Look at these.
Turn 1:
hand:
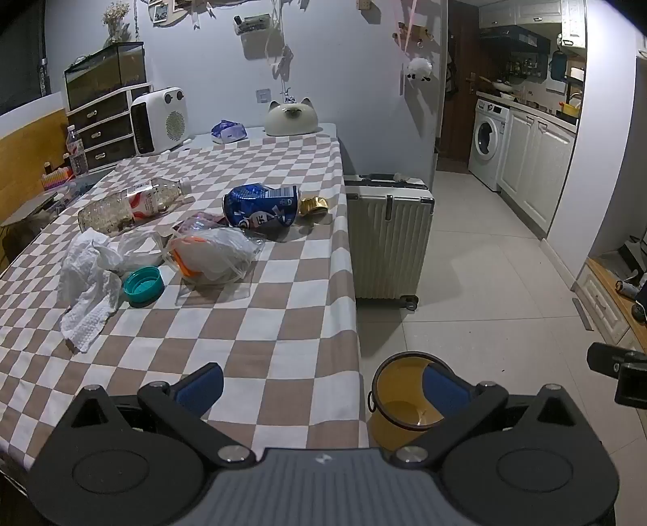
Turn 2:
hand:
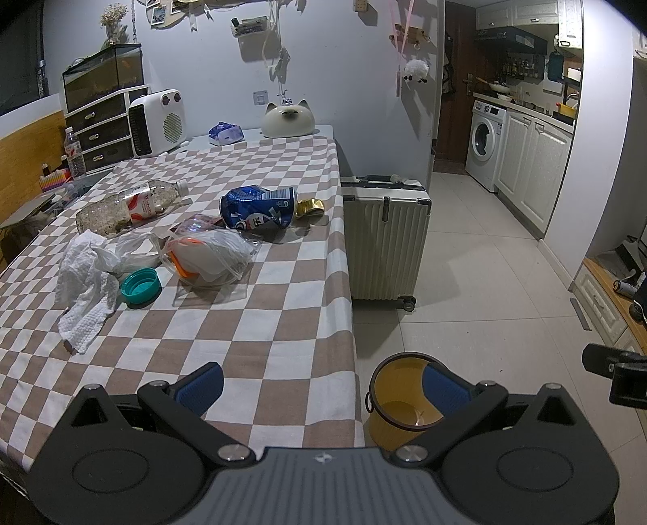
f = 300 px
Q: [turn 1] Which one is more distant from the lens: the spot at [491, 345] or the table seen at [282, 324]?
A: Farther: the spot at [491, 345]
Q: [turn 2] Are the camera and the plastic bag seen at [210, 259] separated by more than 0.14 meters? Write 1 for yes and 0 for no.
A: 1
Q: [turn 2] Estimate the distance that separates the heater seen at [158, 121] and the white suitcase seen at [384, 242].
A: I'd say 0.925 meters.
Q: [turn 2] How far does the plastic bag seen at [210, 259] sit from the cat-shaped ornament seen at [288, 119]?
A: Just about 0.733 meters.
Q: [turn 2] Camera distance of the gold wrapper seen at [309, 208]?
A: About 0.416 meters.
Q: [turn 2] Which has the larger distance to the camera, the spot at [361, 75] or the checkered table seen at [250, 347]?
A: The spot at [361, 75] is the more distant one.
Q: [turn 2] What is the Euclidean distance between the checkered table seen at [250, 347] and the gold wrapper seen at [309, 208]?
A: Estimated: 0.234 meters.
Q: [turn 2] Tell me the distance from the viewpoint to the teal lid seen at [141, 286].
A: Approximately 0.323 meters.
